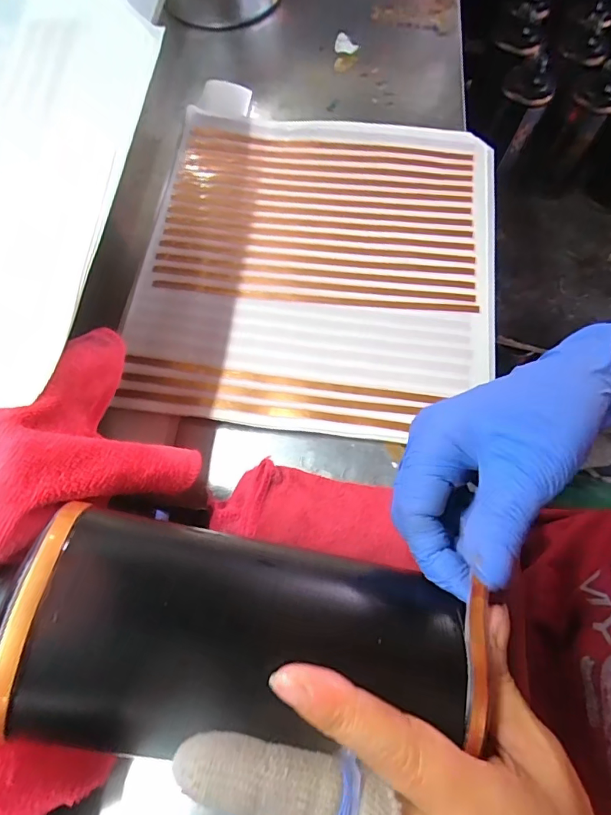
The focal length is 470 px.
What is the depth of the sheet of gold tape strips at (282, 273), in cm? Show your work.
Opposite edges: (125, 313), (494, 313)
Actual size: about 30.6 cm
Apparent size = 494 - 125 = 369 px
Depth = focal length * actual size / apparent size = 470 * 30.6 / 369 = 39.0 cm
